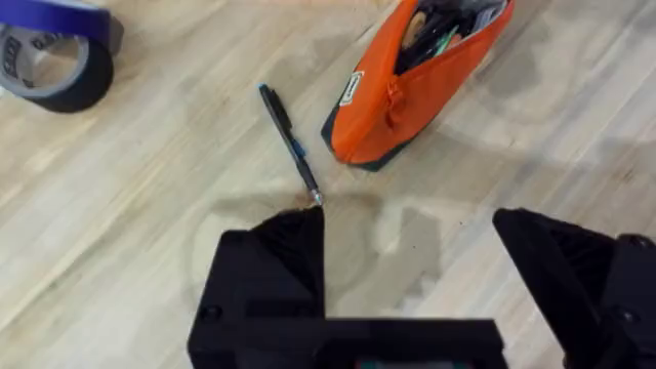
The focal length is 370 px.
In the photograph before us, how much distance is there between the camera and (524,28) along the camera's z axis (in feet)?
1.453

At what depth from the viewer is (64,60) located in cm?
40.2

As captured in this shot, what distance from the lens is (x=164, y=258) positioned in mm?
384

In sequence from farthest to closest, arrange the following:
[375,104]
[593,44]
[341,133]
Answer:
1. [593,44]
2. [341,133]
3. [375,104]

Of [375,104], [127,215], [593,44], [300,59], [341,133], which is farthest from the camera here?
[593,44]

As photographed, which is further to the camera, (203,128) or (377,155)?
(203,128)

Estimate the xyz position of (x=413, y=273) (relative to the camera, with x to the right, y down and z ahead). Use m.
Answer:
(0.095, 0.091, 0.399)

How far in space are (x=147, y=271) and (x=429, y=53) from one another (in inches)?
14.51

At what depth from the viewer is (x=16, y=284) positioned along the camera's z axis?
0.371m

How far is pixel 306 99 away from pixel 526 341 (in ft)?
1.157

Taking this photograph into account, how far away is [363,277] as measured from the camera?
39.5 centimetres

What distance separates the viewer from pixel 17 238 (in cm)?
37.7

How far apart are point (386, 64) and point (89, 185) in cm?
32.2

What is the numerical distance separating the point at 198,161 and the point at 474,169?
302mm

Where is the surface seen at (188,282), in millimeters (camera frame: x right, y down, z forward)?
(-140, 96, 382)

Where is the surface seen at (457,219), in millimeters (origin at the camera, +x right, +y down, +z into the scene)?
(145, 35, 409)

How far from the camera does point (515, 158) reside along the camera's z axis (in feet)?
1.386

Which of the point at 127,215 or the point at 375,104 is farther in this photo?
the point at 127,215

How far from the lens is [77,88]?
0.362 meters

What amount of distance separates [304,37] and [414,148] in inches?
6.93

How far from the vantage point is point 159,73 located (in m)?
0.407

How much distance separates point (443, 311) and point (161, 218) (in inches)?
12.28

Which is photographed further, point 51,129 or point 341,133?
point 51,129
